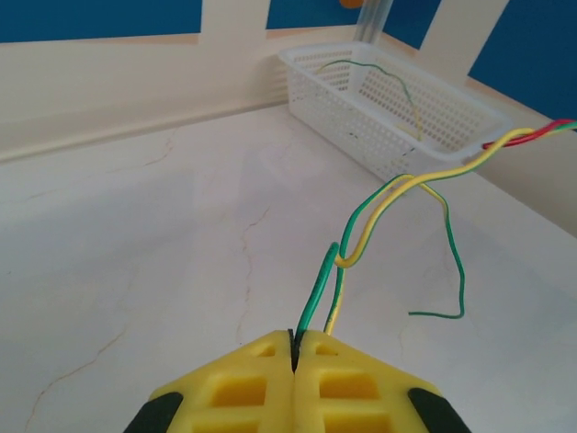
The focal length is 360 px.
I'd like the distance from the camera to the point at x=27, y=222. 379 millimeters
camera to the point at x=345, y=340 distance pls 358 millimeters
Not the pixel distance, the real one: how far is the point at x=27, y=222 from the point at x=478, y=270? 539 millimeters
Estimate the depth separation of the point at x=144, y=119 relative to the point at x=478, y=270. 81 millimeters
